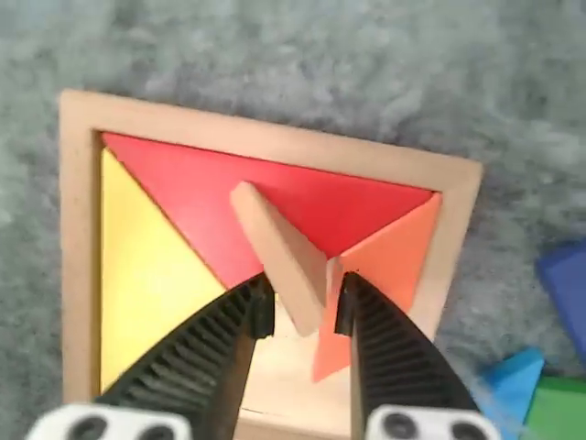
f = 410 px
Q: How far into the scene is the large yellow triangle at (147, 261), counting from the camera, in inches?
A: 5.3
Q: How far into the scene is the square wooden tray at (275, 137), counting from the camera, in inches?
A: 4.7
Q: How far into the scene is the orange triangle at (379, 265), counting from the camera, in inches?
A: 5.0
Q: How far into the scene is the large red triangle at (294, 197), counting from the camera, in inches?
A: 4.8
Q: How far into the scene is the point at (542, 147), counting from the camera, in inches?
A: 4.8
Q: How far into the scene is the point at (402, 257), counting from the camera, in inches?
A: 4.9
